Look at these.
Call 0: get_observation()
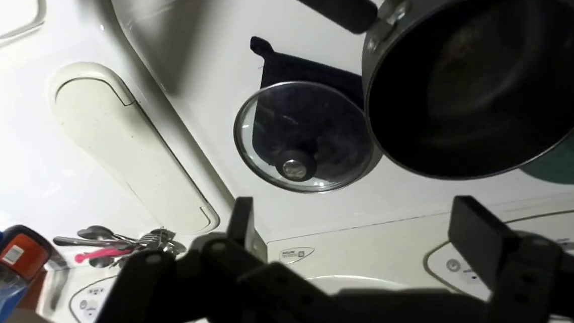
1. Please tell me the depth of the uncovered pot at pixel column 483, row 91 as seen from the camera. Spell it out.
Seventeen inches
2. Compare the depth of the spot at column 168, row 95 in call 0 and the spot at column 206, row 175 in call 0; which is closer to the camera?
The spot at column 168, row 95 in call 0
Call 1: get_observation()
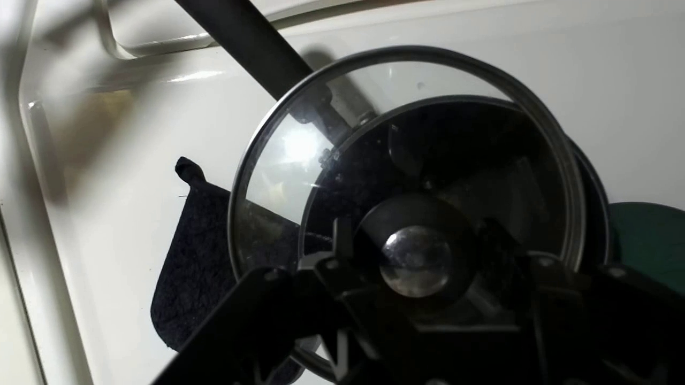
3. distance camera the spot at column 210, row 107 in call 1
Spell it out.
Thirteen inches
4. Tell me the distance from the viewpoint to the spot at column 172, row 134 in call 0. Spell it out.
Twenty inches
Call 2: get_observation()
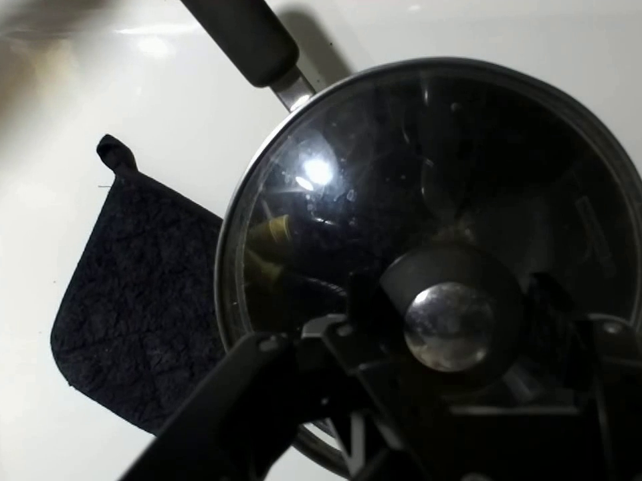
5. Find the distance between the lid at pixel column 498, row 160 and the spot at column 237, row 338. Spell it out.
Five inches
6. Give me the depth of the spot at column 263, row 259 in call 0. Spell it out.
Twenty-six inches
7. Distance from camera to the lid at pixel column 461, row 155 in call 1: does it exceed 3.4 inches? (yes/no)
Yes
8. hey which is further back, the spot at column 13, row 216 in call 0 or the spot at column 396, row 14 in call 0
The spot at column 13, row 216 in call 0
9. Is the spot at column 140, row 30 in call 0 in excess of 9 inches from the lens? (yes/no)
Yes
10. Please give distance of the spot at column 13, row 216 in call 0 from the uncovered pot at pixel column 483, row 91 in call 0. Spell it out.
Thirty-two inches
